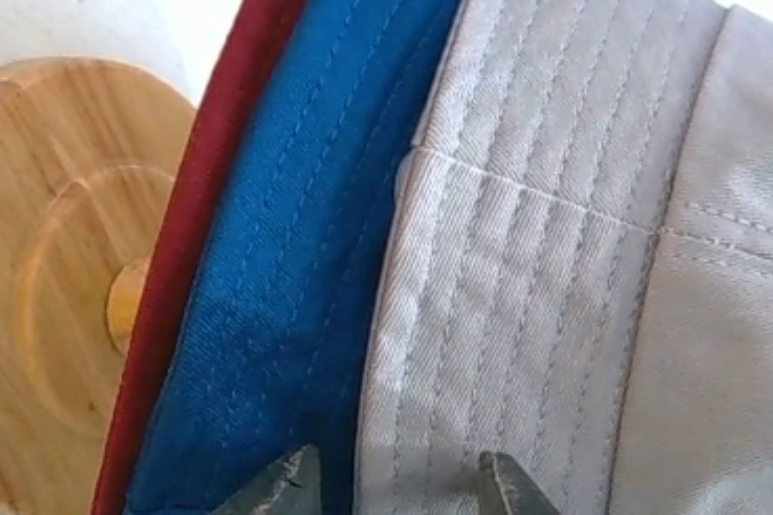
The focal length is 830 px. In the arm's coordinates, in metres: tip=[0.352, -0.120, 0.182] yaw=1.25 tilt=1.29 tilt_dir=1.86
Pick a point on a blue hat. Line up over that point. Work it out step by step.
Blue hat: pixel (273, 338)
Spot straight below the gripper: (398, 468)
Gap right in the image ~ -0.009 m
Gap up in the image ~ 0.024 m
Image right, in the arm's axes = (cos(yaw), sin(yaw)) = (cos(1.25), sin(1.25)) = (0.315, 0.949)
Image up, in the arm's axes = (-sin(yaw), cos(yaw)) = (-0.949, 0.315)
Move = gap right * image right + gap up * image up = -0.009 * (0.315, 0.949) + 0.024 * (-0.949, 0.315) = (-0.026, -0.001) m
Goal = tip + move = (0.352, -0.120) + (-0.026, -0.001) = (0.326, -0.121) m
Distance to move = sqrt((-0.026)**2 + (-0.001)**2) = 0.026 m
Lined up before the move (within 0.02 m)? 0.026 >= 0.02, so no
